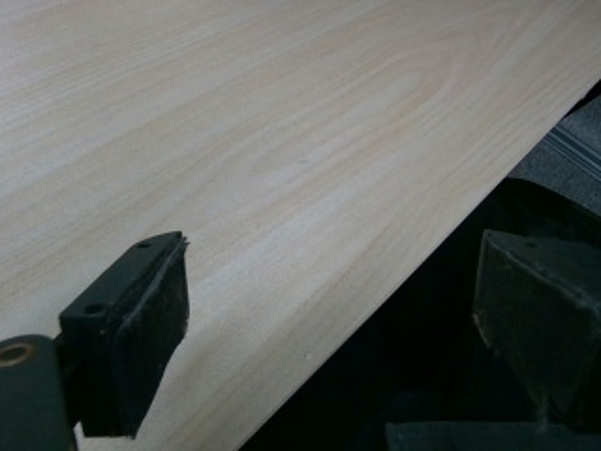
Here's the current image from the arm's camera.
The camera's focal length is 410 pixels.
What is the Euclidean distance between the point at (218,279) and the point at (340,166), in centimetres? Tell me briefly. The straight-line distance between the point at (218,279) and the point at (340,166) is 6.6 cm.
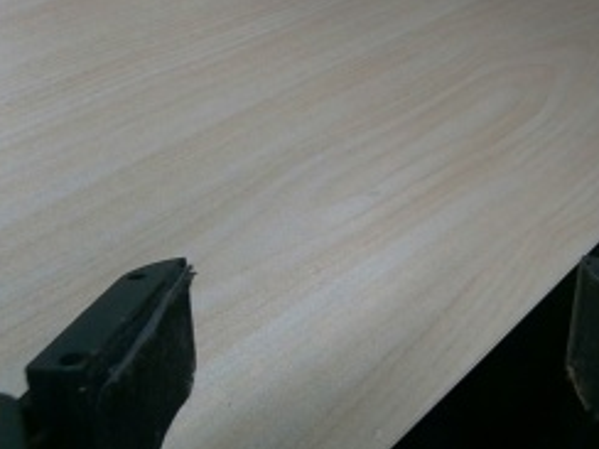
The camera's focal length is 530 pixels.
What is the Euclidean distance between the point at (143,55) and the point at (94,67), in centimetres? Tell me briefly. The straight-line distance between the point at (143,55) and the point at (94,67) is 1.7 cm.
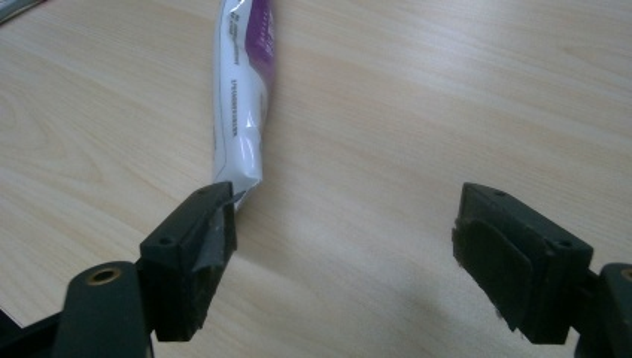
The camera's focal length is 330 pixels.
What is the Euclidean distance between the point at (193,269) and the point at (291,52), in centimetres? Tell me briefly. The straight-line distance between the point at (193,269) and the point at (291,52) is 16.3 cm.
